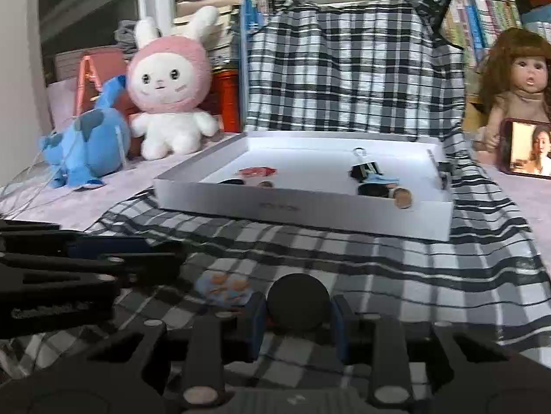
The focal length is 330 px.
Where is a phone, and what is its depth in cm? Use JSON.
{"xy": [532, 149], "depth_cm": 37.7}
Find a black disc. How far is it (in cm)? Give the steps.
Pixel: (297, 300)
Endpoints: (298, 273), (298, 330)
Size in pixels = 330 - 273 = 57 px
Physical size ~ 2.6 cm
Depth = focal length * physical size / size in pixels = 330 * 2.6 / 57 = 15.1 cm
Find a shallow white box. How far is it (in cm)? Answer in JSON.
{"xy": [309, 153], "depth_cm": 48.2}
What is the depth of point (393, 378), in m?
0.062
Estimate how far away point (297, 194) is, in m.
0.281
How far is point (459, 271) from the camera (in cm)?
21.9
